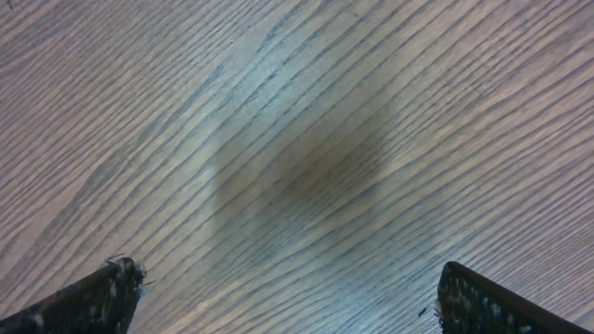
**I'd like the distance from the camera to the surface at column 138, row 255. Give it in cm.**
About 21.2 centimetres.

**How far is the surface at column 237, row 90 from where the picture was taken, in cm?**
About 19.4 centimetres.

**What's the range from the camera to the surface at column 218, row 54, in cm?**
About 19.2 centimetres.

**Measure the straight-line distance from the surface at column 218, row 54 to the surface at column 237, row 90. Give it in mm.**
About 25 millimetres.

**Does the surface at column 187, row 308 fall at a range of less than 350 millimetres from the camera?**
Yes.

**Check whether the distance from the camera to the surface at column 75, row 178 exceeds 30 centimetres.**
No.

